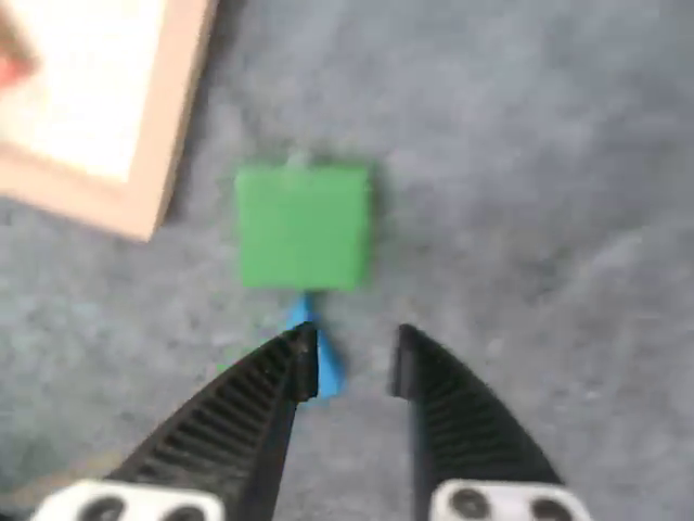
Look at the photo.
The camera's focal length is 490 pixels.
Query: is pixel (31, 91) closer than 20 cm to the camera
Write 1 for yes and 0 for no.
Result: 1
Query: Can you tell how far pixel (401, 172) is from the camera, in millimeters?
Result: Approximately 138 mm.
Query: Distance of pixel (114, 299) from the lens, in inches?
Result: Approximately 6.2 in.
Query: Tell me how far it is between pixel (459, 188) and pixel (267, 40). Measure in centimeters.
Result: Approximately 6.5 cm.
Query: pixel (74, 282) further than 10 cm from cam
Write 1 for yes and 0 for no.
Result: 1
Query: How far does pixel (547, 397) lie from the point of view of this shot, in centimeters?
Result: Approximately 16.9 cm.
